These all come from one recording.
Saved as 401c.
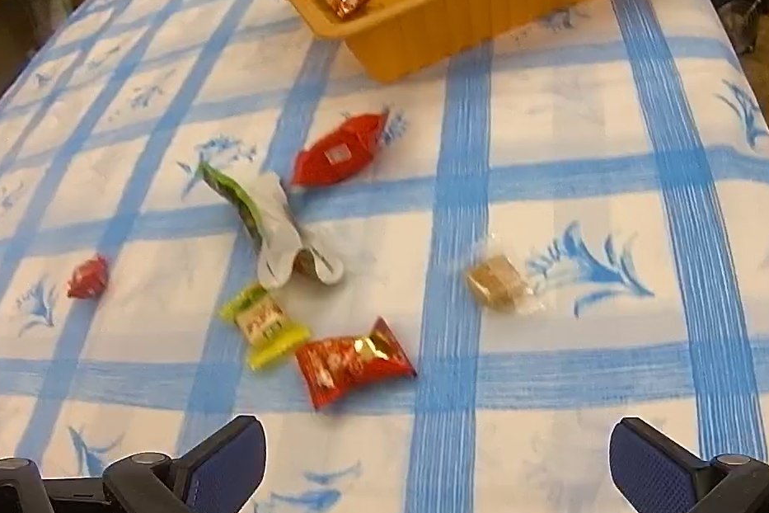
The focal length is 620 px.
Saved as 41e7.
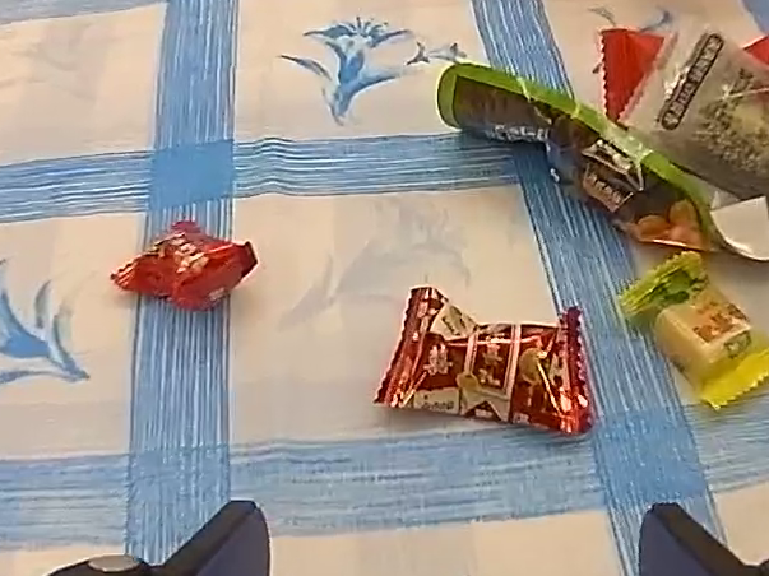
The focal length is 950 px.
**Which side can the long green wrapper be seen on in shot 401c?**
Left

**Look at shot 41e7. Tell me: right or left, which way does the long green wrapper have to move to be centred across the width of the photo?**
Left

